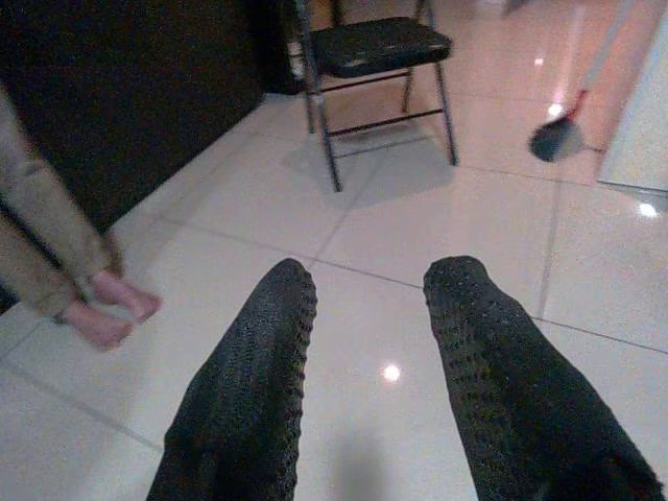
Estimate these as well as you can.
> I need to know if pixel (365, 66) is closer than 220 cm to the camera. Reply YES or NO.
YES
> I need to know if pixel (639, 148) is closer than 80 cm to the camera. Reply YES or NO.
NO
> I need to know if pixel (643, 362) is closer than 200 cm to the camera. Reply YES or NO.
YES
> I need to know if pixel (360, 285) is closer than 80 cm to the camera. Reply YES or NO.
NO
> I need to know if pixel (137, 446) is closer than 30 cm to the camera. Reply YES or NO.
NO
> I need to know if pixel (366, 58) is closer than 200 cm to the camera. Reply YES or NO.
YES
